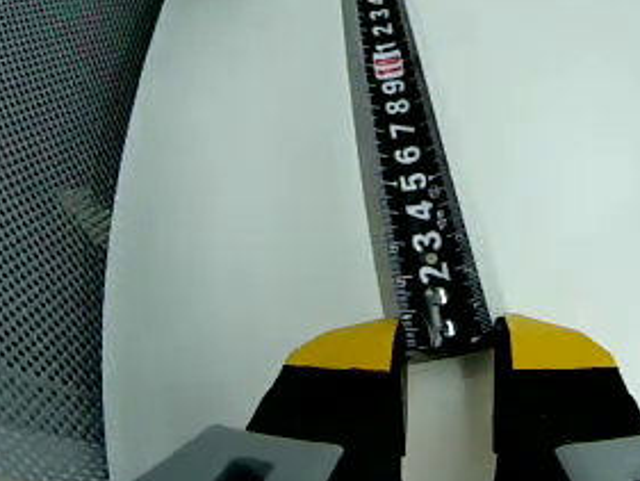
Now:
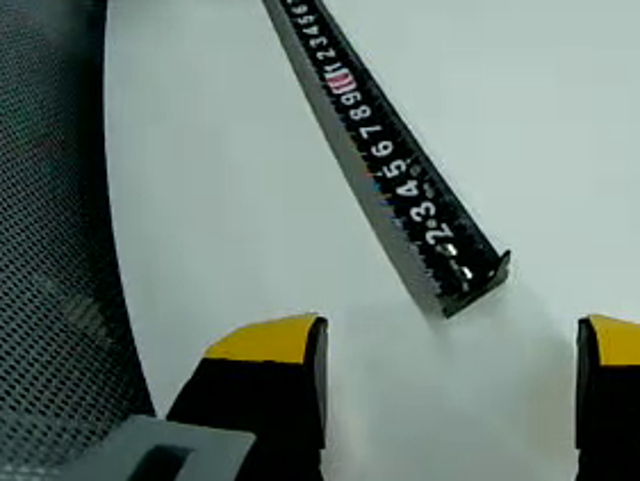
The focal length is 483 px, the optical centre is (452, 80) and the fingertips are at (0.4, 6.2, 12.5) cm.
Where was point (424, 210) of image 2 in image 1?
[429, 241]
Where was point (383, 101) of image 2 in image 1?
[425, 100]
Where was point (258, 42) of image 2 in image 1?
[323, 12]
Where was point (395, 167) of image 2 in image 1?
[414, 181]
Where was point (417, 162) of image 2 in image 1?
[439, 183]
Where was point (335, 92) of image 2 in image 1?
[378, 77]
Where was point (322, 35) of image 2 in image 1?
[385, 7]
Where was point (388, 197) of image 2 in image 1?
[394, 214]
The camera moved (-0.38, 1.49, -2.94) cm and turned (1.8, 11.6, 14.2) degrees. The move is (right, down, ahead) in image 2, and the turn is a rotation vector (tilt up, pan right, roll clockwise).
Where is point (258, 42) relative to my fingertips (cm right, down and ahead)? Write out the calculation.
Same point in image 1: (323, 12)
Lens distortion: too large to triangulate
Estimated depth ~ 22.4 cm
Right of the camera ~ -9.5 cm
Down from the camera ~ -1.9 cm
Offset = (right, down, depth) - fingertips = (-9.5, -1.9, 22.4) - (0.4, 6.2, 12.5) = (-9.9, -8.1, 9.9) cm
Is that point where the fingertips would close? no
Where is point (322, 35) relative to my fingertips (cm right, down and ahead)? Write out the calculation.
Same point in image 1: (385, 7)
Lens distortion: too large to triangulate
Estimated depth ~ 21.3 cm
Right of the camera ~ -5.9 cm
Down from the camera ~ -2.1 cm
Offset = (right, down, depth) - fingertips = (-5.9, -2.1, 21.3) - (0.4, 6.2, 12.5) = (-6.3, -8.3, 8.8) cm
Is that point where the fingertips would close? no
